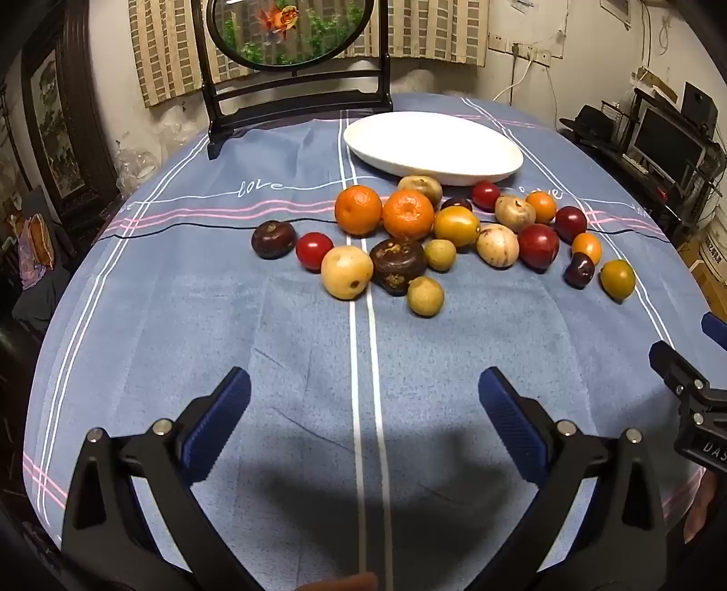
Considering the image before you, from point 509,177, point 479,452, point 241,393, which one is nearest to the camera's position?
point 241,393

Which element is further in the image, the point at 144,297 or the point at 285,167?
the point at 285,167

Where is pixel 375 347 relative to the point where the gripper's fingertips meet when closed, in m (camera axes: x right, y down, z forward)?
(0.009, 0.004, 0.050)

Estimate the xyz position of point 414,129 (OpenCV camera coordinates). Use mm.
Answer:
(86, -266, 411)

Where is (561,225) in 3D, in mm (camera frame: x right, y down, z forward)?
(214, -67, 240)

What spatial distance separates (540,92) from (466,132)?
104.6 centimetres

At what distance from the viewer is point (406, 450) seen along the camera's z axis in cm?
13.6

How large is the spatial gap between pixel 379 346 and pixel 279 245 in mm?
123

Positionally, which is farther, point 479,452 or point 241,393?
point 479,452

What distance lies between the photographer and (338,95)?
44.6cm

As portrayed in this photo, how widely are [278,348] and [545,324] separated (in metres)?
0.20

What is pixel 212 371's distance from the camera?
0.17 metres

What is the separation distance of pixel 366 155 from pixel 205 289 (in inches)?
8.75

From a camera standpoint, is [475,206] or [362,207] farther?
[475,206]

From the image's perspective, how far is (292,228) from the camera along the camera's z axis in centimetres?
24.3

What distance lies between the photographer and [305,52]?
36.8 centimetres

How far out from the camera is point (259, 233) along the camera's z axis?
23.5cm

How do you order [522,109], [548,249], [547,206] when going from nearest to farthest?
[548,249] < [547,206] < [522,109]

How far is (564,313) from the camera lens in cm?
18.8

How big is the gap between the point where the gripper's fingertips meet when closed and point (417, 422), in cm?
5.6

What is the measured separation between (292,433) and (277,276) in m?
0.13

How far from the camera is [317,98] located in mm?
445

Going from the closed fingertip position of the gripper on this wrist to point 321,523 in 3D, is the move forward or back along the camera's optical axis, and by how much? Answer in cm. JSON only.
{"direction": "back", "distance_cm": 2.3}

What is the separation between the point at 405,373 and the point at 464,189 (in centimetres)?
23.5

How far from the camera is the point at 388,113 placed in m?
0.41

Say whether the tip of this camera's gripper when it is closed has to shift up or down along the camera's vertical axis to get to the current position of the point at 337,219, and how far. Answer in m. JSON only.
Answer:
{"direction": "up", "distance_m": 0.097}

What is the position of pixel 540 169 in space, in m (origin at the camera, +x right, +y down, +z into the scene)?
(0.276, -0.184, 0.341)
